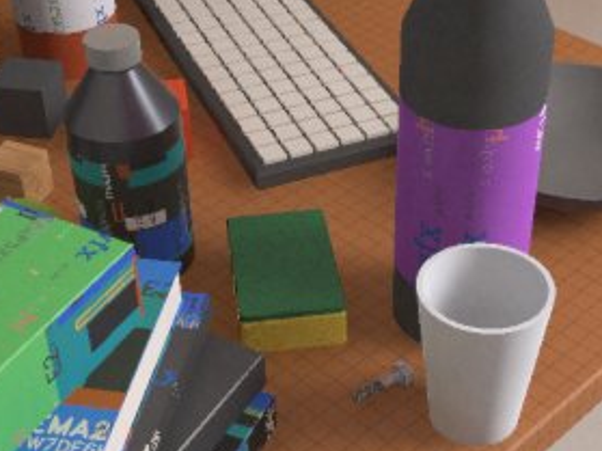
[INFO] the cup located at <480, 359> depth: 0.57 metres.
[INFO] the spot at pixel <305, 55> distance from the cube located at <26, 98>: 0.21 metres.
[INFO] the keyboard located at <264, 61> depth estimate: 0.90 metres.
